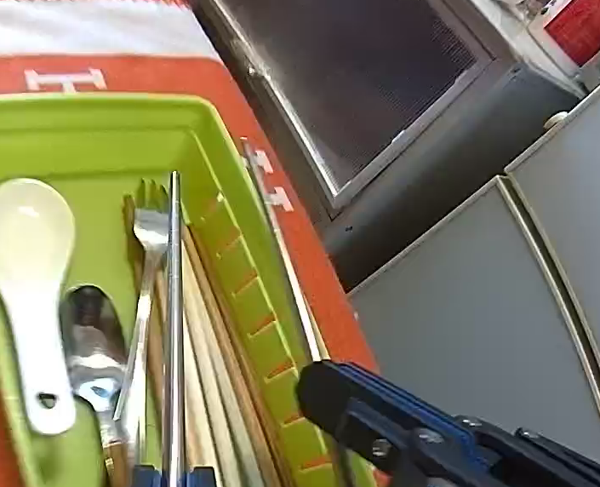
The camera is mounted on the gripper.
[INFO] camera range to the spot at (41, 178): 0.22m
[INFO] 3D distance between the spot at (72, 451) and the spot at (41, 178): 0.13m
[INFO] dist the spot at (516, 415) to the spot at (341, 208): 0.34m
